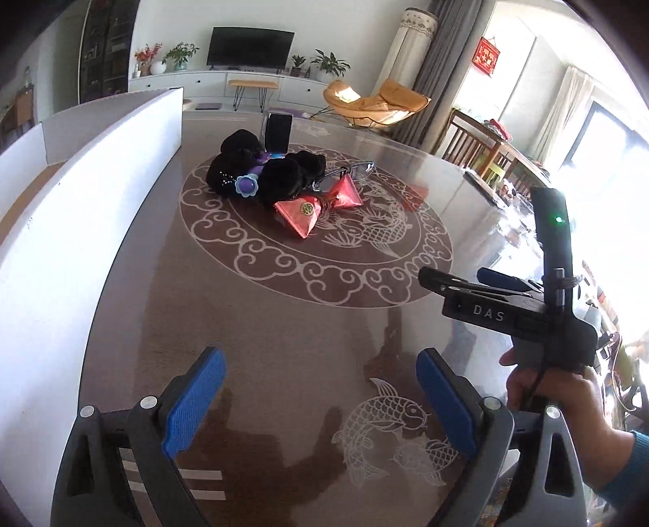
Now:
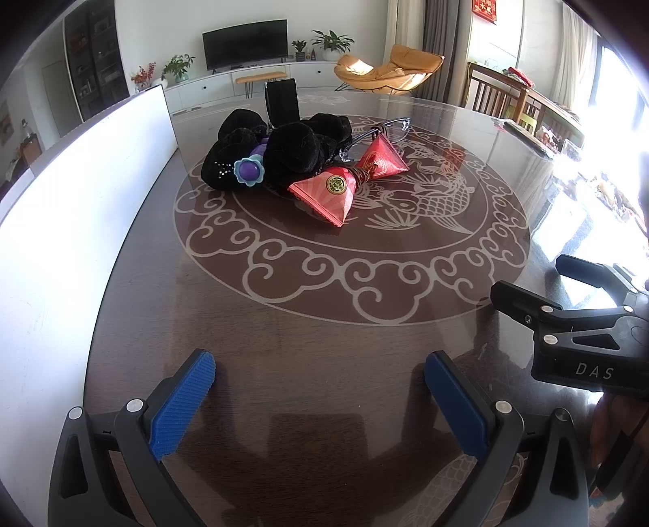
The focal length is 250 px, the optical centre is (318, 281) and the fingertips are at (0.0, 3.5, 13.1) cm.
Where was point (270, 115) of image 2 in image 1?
[266, 139]
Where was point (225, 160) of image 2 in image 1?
[228, 172]
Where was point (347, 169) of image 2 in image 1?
[316, 198]
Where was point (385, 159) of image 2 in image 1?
[345, 194]
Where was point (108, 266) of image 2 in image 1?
[119, 239]
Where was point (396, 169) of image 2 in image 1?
[352, 203]
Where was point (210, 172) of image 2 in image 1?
[214, 178]
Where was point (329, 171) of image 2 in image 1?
[304, 197]
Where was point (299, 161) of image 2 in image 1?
[285, 187]
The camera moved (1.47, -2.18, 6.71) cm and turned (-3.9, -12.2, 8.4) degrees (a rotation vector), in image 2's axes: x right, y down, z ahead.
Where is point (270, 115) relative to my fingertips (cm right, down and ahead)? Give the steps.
Match in image 1: (266, 139)
Lens distortion: too large to triangulate
Estimated depth: about 21.9 cm
Right of the camera: about -5.0 cm
Down from the camera: about -17.6 cm
From the fingertips = (right, down, depth) - fingertips = (-5.0, -17.6, 21.9) - (0.0, 3.5, 13.1) = (-5.0, -21.1, 8.8) cm
Would the fingertips close on that exact spot? no
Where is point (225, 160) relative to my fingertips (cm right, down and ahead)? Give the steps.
Match in image 1: (228, 172)
Lens distortion: significant, but it mostly cancels in the depth
With the camera's turn undone = (228, 172) rotated by (3.9, 12.2, -8.4) degrees = (267, 169)
Shift in x = 267 - 225 = 42 px
Pixels from centre = 267 - 318 = -51 px
Depth = (focal length * move right - pixels from centre * move ahead) / shift = (250 * 1.47 - (-51) * 6.71) / 42 = (367.5 - (-342.21)) / 42 = 709.71 / 42 = 16.9 cm
Right of the camera: about -7.2 cm
Down from the camera: about -9.4 cm
From the fingertips = (right, down, depth) - fingertips = (-7.2, -9.4, 16.9) - (0.0, 3.5, 13.1) = (-7.2, -12.9, 3.8) cm
Would the fingertips close on that exact spot? no
